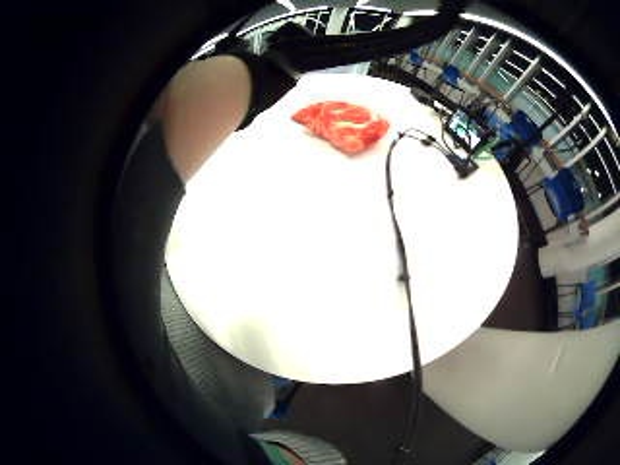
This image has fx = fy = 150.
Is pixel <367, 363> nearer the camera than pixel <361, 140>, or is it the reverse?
Comparing pixel <367, 363> and pixel <361, 140>, the smaller distance from the camera belongs to pixel <367, 363>.
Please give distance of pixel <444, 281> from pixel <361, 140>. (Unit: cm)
The segment joining pixel <444, 281> and pixel <361, 140> has a length of 27.1 centimeters.
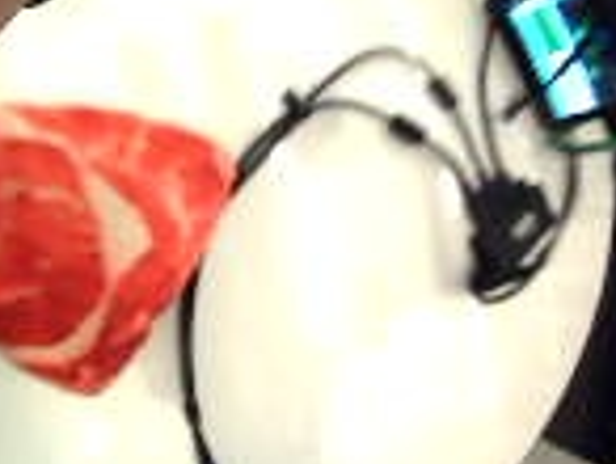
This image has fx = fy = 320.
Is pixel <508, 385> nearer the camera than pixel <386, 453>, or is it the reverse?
Comparing pixel <508, 385> and pixel <386, 453>, the smaller distance from the camera belongs to pixel <386, 453>.
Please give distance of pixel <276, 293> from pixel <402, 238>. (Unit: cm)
The segment joining pixel <276, 293> and pixel <402, 238> has a length of 8.0 centimeters.
